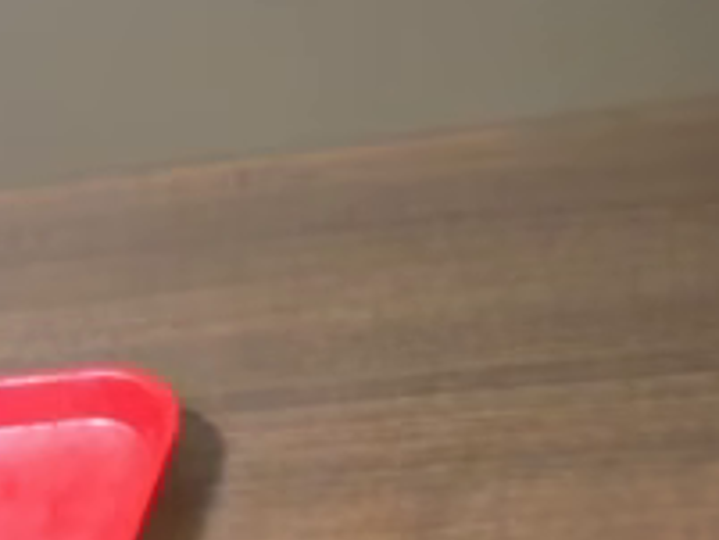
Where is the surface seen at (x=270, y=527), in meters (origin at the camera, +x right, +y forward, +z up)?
(-0.027, 0.383, -0.081)

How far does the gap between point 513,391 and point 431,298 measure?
0.246 feet

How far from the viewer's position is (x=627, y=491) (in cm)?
36.0

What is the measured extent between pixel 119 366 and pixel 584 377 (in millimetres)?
189

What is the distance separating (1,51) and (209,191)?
0.429 feet

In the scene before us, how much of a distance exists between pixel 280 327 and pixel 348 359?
1.61 inches

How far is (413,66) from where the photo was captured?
1.958 feet

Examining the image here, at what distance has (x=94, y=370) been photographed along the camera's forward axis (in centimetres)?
48.5

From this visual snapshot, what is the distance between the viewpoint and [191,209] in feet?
1.96

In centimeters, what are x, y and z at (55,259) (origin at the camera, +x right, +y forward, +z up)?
(-14.3, 58.1, 0.7)

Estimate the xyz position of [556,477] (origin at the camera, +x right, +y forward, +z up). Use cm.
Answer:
(6.4, 37.2, -6.5)

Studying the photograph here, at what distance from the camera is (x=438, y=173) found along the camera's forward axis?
0.57m

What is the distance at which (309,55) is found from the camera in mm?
601

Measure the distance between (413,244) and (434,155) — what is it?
9.1 cm

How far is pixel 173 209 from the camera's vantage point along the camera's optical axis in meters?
0.60

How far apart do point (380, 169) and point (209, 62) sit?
0.351 feet

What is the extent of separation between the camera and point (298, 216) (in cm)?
56.6

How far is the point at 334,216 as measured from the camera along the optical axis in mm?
558
